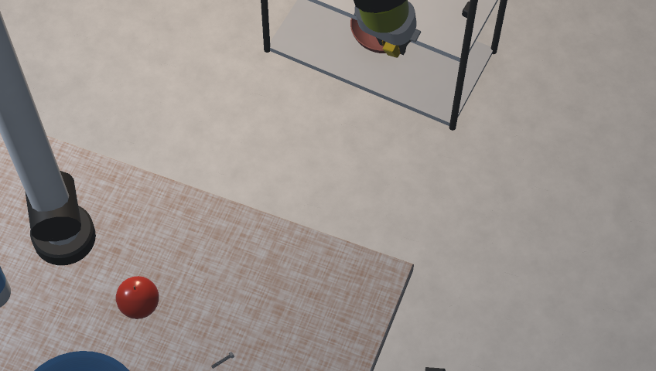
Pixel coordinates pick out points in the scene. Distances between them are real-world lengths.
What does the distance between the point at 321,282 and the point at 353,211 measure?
1.062 metres

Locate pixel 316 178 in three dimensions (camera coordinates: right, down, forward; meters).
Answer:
(-0.028, -0.018, 3.203)

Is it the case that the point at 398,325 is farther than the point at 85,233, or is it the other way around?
the point at 398,325

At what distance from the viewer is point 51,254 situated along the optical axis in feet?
6.842

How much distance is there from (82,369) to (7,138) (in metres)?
0.414

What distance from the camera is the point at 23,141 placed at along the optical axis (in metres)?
1.815

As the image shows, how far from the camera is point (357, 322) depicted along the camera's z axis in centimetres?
206.6

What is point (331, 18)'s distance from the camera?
3.430 m

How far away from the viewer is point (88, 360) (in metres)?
2.017

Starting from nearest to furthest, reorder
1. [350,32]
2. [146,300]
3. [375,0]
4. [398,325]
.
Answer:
[375,0]
[146,300]
[398,325]
[350,32]

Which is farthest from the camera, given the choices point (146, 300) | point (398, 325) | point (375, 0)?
point (398, 325)

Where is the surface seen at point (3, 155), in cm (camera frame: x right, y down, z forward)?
(-56.2, -5.2, 221.8)

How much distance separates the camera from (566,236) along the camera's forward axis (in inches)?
123.05

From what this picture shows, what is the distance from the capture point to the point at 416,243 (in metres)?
3.114

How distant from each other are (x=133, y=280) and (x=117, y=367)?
139 millimetres

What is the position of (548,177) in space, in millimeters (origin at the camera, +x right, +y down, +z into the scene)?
(551, -20, 3207)

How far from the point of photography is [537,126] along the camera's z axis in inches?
129.22

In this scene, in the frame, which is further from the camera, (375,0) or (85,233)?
(85,233)

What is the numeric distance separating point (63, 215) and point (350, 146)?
1349mm

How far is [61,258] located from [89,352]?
169 millimetres

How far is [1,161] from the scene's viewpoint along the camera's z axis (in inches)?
87.08

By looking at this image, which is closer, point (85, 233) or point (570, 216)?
point (85, 233)

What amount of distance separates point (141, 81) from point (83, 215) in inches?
49.88
